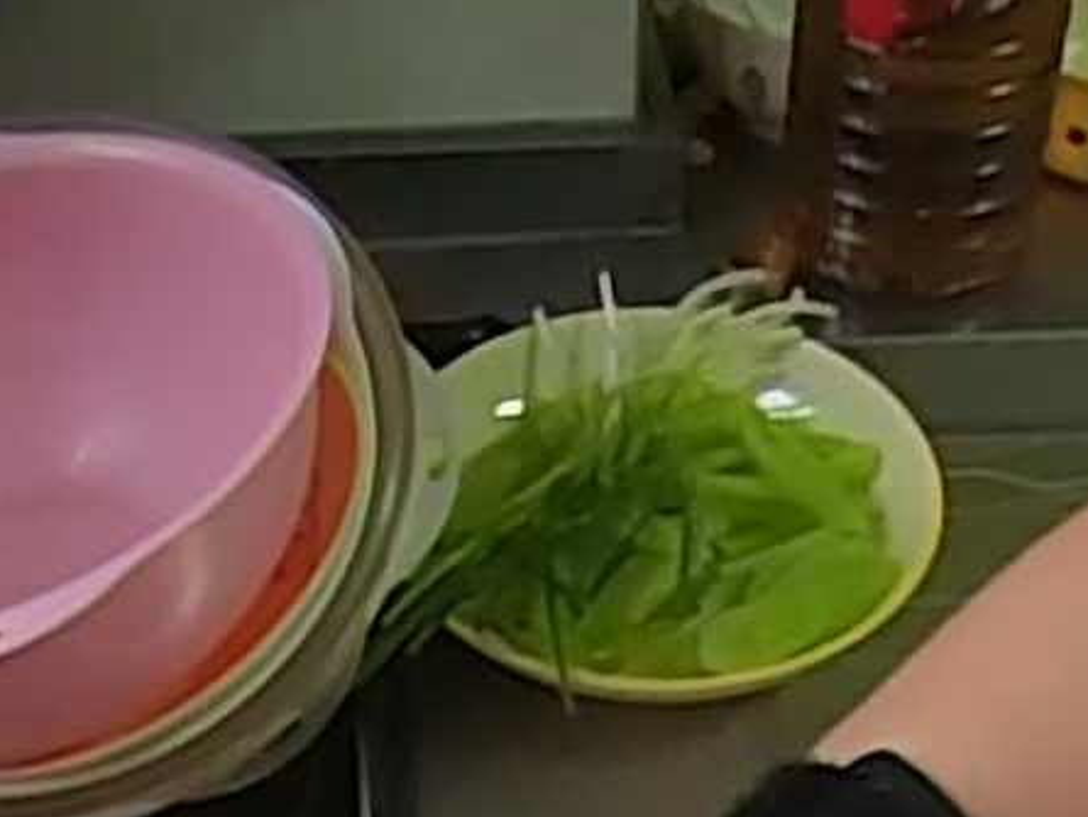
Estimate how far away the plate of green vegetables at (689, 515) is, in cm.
71.3
